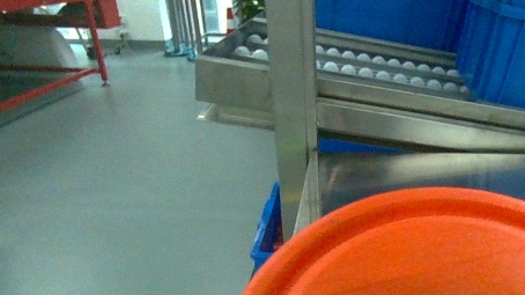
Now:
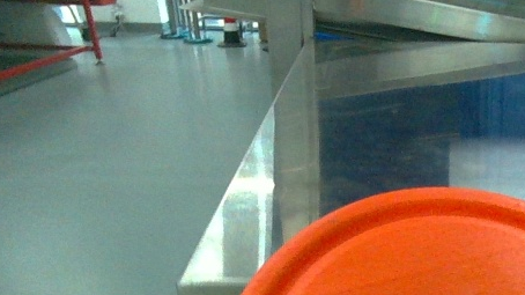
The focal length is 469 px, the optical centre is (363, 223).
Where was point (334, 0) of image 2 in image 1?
[336, 118]
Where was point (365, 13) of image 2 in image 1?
[363, 127]
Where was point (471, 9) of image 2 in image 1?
[457, 122]
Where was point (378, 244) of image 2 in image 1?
moved
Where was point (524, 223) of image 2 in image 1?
on the gripper
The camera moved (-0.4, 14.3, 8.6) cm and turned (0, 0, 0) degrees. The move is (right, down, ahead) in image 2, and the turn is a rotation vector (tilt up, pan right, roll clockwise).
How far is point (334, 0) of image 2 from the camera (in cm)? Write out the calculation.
Same point in image 1: (336, 118)
Lens distortion: small
Without the rotation = (336, 118) rotated by (0, 0, 0) degrees = (336, 118)
Disparity in y = 118 - 0 = 118 px
Pixels from centre = 118 - 223 = -105 px
Depth = (focal length * move down - pixels from centre * move ahead) / disparity = (469 * 14.3 - (-105) * 8.6) / 118 = (6706.7 - (-903)) / 118 = 7609.7 / 118 = 64.5 cm
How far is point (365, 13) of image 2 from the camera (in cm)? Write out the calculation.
Same point in image 1: (363, 127)
Lens distortion: small
Without the rotation = (363, 127) rotated by (0, 0, 0) degrees = (363, 127)
Disparity in y = 127 - 13 = 114 px
Pixels from centre = 127 - 223 = -96 px
Depth = (focal length * move down - pixels from centre * move ahead) / disparity = (469 * 14.3 - (-96) * 8.6) / 114 = (6706.7 - (-825.6)) / 114 = 7532.3 / 114 = 66.1 cm
